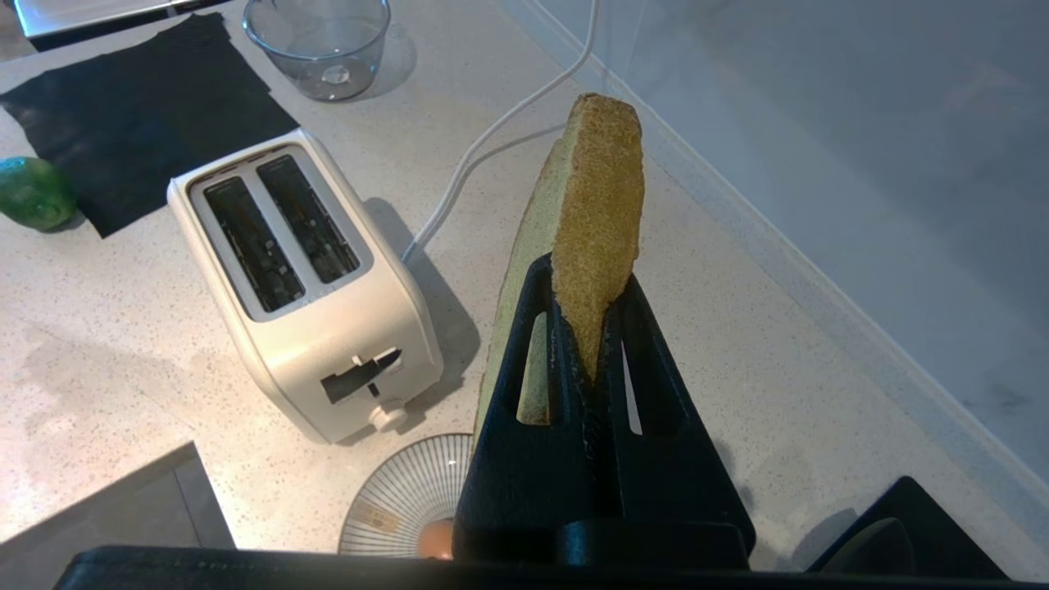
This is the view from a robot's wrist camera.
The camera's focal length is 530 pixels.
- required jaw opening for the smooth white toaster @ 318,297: 12cm
